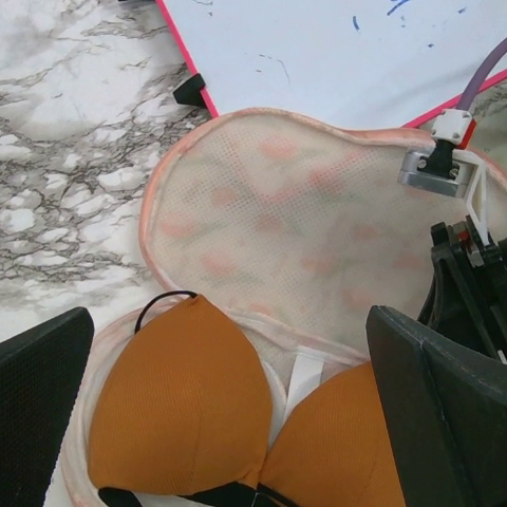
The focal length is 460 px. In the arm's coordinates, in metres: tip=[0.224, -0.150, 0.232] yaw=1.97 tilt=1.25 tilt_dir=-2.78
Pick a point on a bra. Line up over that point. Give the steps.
Bra: at (180, 428)
Spot straight below the gripper: (215, 378)
Gap right in the picture ≈ -0.021 m
Gap up in the picture ≈ -0.030 m
Picture right, in the arm's axes = (cos(yaw), sin(yaw)) = (cos(1.97), sin(1.97)) = (-0.389, 0.921)
Picture up, in the arm's axes = (-sin(yaw), cos(yaw)) = (-0.921, -0.389)
Move = gap right × picture right + gap up × picture up = -0.021 × (-0.389, 0.921) + (-0.030) × (-0.921, -0.389) = (0.036, -0.008) m
New position = tip + move = (0.224, -0.150) + (0.036, -0.008) = (0.260, -0.158) m
Length of the move = √(0.036² + (-0.008)²) = 0.037 m
Lined up already (within 0.02 m)? 0.037 ≥ 0.02, so no
